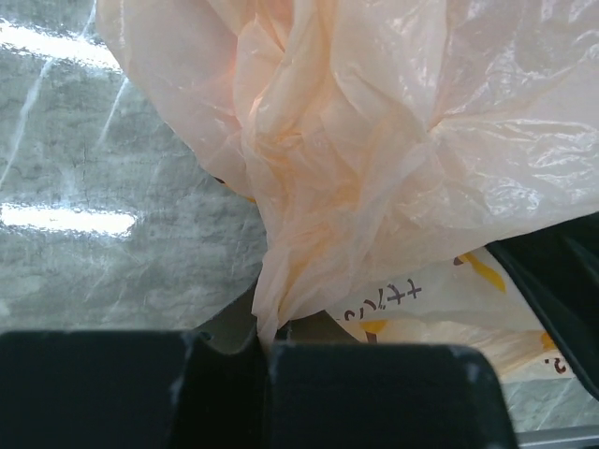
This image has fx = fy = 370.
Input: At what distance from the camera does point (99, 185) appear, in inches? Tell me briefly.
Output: Relative to the camera, point (99, 185) sits at a depth of 6.7 in.
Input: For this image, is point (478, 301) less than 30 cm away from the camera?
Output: yes
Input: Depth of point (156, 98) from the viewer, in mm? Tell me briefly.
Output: Point (156, 98) is at a depth of 162 mm.
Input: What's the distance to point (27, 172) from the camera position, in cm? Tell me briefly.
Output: In camera coordinates, point (27, 172) has a depth of 16.0 cm.
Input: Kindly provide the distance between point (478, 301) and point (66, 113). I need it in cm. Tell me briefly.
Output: Straight-line distance, point (478, 301) to point (66, 113): 22.8 cm.
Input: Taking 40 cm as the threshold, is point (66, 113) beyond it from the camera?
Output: no
